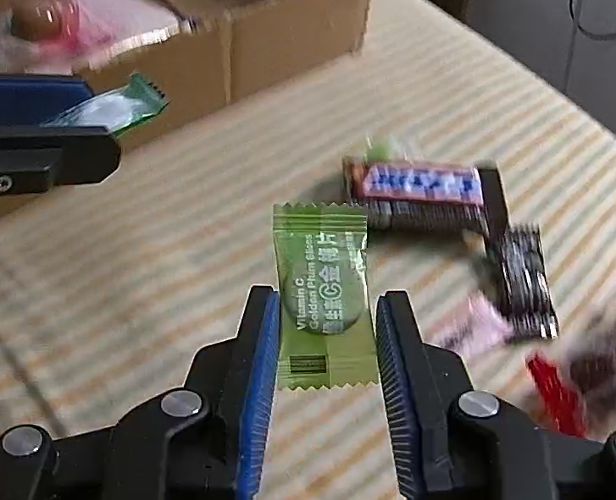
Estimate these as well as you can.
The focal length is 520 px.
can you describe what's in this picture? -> a gripper with black and blue fingers is around a small green snack packet above a striped tabletop, with other wrapped sweets scattered about and a cardboard box behind.
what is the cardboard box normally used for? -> storing or carrying things
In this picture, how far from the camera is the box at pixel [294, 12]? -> about 0.237 meters
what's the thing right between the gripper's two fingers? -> a green snack packet
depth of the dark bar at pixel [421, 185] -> about 0.220 meters
